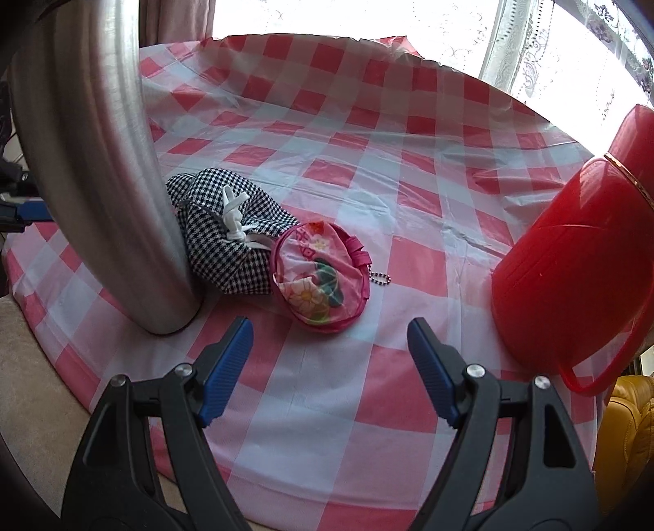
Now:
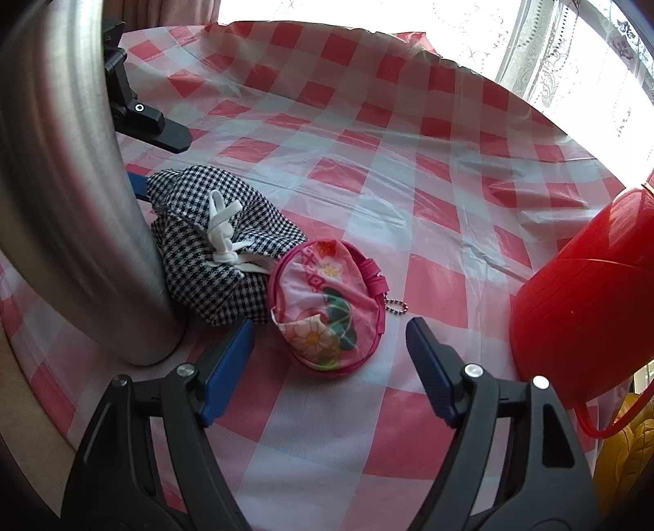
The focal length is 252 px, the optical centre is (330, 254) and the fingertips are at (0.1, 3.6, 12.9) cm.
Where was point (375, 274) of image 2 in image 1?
[359, 249]
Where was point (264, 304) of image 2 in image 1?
[267, 274]
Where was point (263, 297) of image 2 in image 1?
[266, 268]
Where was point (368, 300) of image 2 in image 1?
[352, 268]
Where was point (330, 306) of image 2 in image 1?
[319, 271]
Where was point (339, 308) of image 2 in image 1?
[327, 272]
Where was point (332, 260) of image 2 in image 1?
[321, 237]
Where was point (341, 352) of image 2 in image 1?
[330, 309]
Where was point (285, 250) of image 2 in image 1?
[284, 231]
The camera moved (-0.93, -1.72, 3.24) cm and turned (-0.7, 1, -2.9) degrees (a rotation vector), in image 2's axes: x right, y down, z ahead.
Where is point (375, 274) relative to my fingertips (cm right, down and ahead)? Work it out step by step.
Same point in image 1: (359, 249)
Lens distortion: small
Corrected for the turn = (359, 249) rotated by (0.7, -1, 2.9) degrees = (355, 247)
Disparity in y = 247 - 274 = -27 px
Pixels from centre = 247 - 254 = -7 px
Depth = (focal length × move down - pixels from centre × move ahead) / disparity = (252 × (-1.72) - (-7) × 3.24) / (-27) = (-433.44 - (-22.68)) / (-27) = -410.76 / (-27) = 15.2 cm
Right of the camera = (x - centre x) × depth / focal length = (375 - 330) × 15.2 / 252 = 2.7 cm
Down from the camera = (y - centre y) × depth / focal length = (274 - 254) × 15.2 / 252 = 1.2 cm
From the fingertips = (right, down, depth) - fingertips = (2.7, 1.2, 15.2) - (0.1, 3.6, 12.9) = (2.6, -2.4, 2.3) cm
Is that point where the fingertips would close? no
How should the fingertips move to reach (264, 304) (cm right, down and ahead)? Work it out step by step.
Same point in image 1: (267, 274)
Lens distortion: small
Corrected for the turn = (267, 274) rotated by (0.7, -1, 2.9) degrees = (262, 268)
Disparity in y = 268 - 304 = -36 px
Pixels from centre = 268 - 254 = 14 px
Depth = (focal length × move down - pixels from centre × move ahead) / disparity = (252 × (-1.72) - 14 × 3.24) / (-36) = (-433.44 - 45.36) / (-36) = -478.8 / (-36) = 13.3 cm
Right of the camera = (x - centre x) × depth / focal length = (264 - 330) × 13.3 / 252 = -3.5 cm
Down from the camera = (y - centre y) × depth / focal length = (304 - 254) × 13.3 / 252 = 2.6 cm
From the fingertips = (right, down, depth) - fingertips = (-3.5, 2.6, 13.3) - (0.1, 3.6, 12.9) = (-3.6, -1.0, 0.4) cm
Is that point where the fingertips would close? maybe
